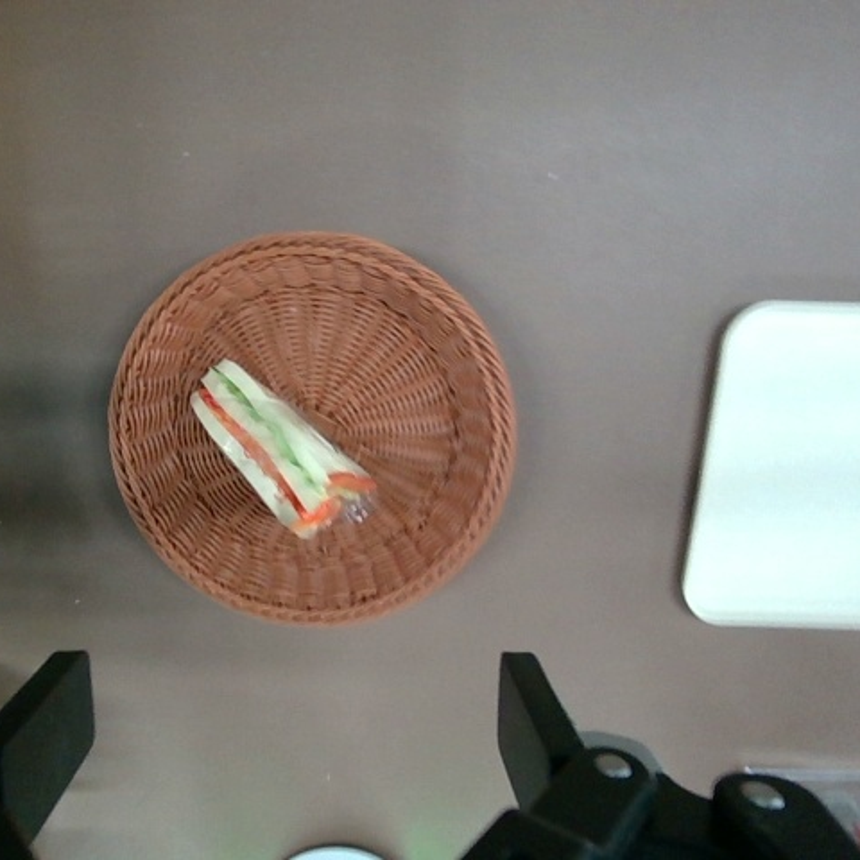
direction to move the tray seen at (812, 464) to reach the sandwich, left or right: left
In the image, the tray seen at (812, 464) is, relative to the basket seen at (400, 357), on the right.
